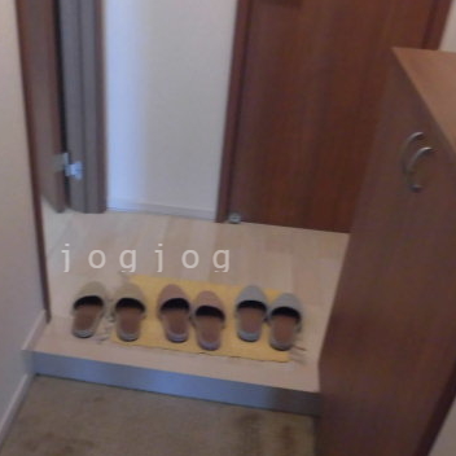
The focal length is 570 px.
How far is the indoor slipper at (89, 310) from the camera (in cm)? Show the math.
Edges: (100, 283), (75, 337)
Physical size across the line of sight: about 20.4 cm
Size in the image = sqrt((100 - 75)^2 + (337 - 283)^2) = 60 px
Depth = focal length * physical size / size in the image = 570 * 20.4 / 60 = 193.8 cm
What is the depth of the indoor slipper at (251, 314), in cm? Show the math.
Edges: (250, 285), (250, 343)
Physical size across the line of sight: about 19.7 cm
Size in the image = 343 - 285 = 58 px
Depth = focal length * physical size / size in the image = 570 * 19.7 / 58 = 193.6 cm
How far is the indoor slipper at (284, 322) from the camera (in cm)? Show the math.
Edges: (284, 293), (284, 351)
Physical size across the line of sight: about 19.7 cm
Size in the image = 351 - 293 = 58 px
Depth = focal length * physical size / size in the image = 570 * 19.7 / 58 = 193.6 cm
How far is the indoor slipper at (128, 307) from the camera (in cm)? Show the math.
Edges: (132, 282), (123, 341)
Physical size across the line of sight: about 20.4 cm
Size in the image = sqrt((132 - 123)^2 + (341 - 282)^2) = 60 px
Depth = focal length * physical size / size in the image = 570 * 20.4 / 60 = 193.8 cm
